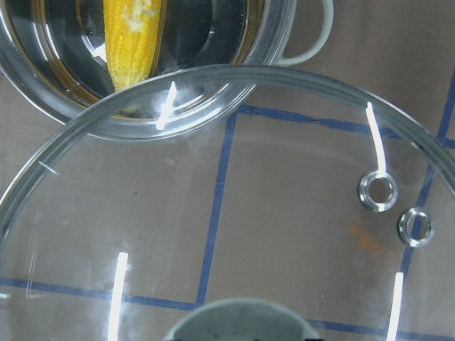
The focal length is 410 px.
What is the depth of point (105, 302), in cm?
49.7
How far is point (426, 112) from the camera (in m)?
0.46
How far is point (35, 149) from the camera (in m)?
0.45
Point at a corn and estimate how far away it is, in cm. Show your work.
Pixel: (134, 21)
Opposite edges: (105, 45), (158, 45)
Size in the image = 158 - 105 = 53 px
Actual size ≈ 4.8 cm
Distance from the camera = focal length × actual size / size in the image = 410 × 4.8 / 53 = 37.1 cm
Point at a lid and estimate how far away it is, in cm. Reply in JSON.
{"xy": [312, 200], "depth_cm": 47.1}
